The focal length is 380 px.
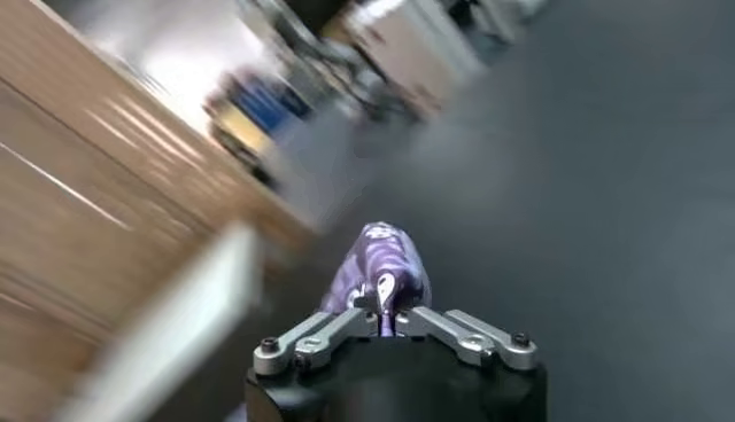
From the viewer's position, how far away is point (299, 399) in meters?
0.142

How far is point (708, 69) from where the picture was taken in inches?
12.73
